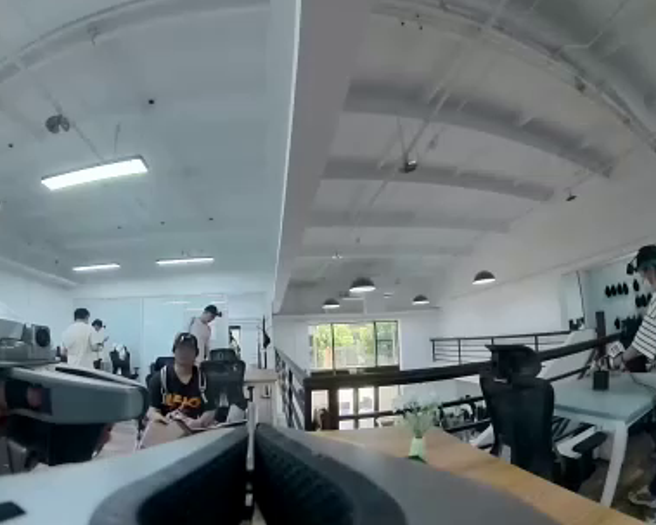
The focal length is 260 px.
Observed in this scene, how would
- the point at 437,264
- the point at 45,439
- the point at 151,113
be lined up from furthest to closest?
the point at 437,264 > the point at 151,113 > the point at 45,439

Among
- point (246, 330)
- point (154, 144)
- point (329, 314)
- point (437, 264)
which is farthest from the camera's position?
point (437, 264)

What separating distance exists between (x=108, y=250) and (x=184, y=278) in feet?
7.108

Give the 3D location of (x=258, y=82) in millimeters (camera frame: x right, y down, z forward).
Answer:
(-597, -1851, 2392)

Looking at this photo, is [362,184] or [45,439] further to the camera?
[362,184]

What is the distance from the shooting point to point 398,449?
954 mm

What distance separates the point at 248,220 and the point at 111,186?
2662 mm

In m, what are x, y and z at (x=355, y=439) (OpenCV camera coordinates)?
(0.168, 0.811, 1.085)

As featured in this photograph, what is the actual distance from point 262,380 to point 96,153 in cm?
352.7

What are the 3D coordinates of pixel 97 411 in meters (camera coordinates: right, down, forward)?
(-0.151, 0.099, 0.113)

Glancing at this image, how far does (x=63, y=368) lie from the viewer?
139 millimetres

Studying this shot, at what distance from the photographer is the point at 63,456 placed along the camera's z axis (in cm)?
10.0

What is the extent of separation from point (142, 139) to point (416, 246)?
6314mm

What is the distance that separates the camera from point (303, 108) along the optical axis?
3.511 ft

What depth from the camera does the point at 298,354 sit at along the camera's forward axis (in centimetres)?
593.8

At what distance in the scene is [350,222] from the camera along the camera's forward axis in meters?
5.506

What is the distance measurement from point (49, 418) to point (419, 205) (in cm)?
587.2

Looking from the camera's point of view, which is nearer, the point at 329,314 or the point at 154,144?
the point at 154,144

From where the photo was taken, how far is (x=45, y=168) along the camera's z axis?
2.314 metres

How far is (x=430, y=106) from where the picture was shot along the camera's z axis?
2.929 metres

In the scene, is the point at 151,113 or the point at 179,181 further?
the point at 179,181

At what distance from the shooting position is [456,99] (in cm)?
284.1

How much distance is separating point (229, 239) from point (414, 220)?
164.23 inches
